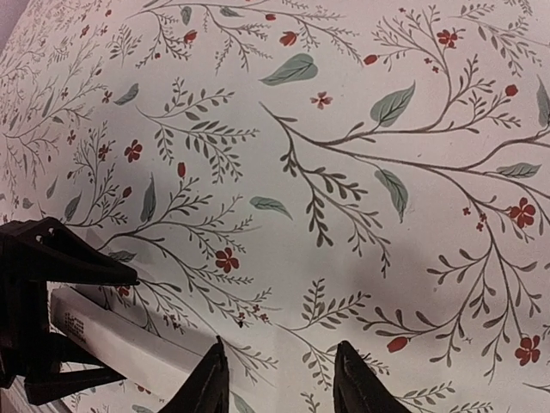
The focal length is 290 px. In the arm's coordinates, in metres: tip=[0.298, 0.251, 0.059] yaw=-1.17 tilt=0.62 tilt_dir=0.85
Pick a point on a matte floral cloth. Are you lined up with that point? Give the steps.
Matte floral cloth: pixel (315, 174)
Spot straight below the gripper: (310, 316)
Offset right in the picture ≈ 0.005 m
Offset up in the picture ≈ 0.073 m
Picture right, in the arm's axes = (cos(yaw), sin(yaw)) = (cos(-1.17), sin(-1.17)) = (0.390, -0.921)
Picture up, in the arm's axes = (-sin(yaw), cos(yaw)) = (0.921, 0.390)
Move = offset right × picture right + offset up × picture up = 0.005 × (0.390, -0.921) + 0.073 × (0.921, 0.390) = (0.069, 0.024) m
New position = tip + move = (0.298, 0.251) + (0.069, 0.024) = (0.367, 0.275) m
Distance to move = √(0.069² + 0.024²) = 0.073 m
Lined up (within 0.02 m)? 0.073 ≥ 0.02, so no
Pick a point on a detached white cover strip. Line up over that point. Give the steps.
Detached white cover strip: pixel (142, 356)
Spot straight below the gripper: (310, 316)
Offset right in the picture ≈ -0.092 m
Offset up in the picture ≈ -0.028 m
Picture right, in the arm's axes = (cos(yaw), sin(yaw)) = (cos(-1.17), sin(-1.17)) = (0.390, -0.921)
Picture up, in the arm's axes = (-sin(yaw), cos(yaw)) = (0.921, 0.390)
Move = offset right × picture right + offset up × picture up = -0.092 × (0.390, -0.921) + (-0.028) × (0.921, 0.390) = (-0.062, 0.074) m
New position = tip + move = (0.298, 0.251) + (-0.062, 0.074) = (0.236, 0.325) m
Distance to move = √((-0.062)² + 0.074²) = 0.097 m
Lined up before moving (within 0.02 m)? 0.097 ≥ 0.02, so no
